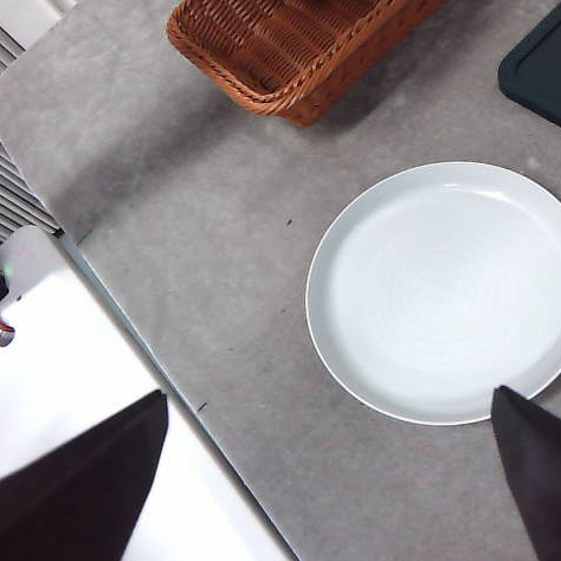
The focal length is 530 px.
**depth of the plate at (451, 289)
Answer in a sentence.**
The range from the camera to the plate is 14.3 inches.

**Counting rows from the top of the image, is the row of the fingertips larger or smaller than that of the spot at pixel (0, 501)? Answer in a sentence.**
The row number is smaller for the fingertips.

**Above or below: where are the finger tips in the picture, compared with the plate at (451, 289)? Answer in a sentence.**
The finger tips appear below the plate at (451, 289) in the picture.

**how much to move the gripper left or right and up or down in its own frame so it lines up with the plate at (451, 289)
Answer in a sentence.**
The sideways and vertical offset from the gripper's axis to the plate at (451, 289) is 3.2 inches right and 2.6 inches down.

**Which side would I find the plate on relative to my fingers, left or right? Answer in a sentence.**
Relative to the end effector, the plate falls on the right.

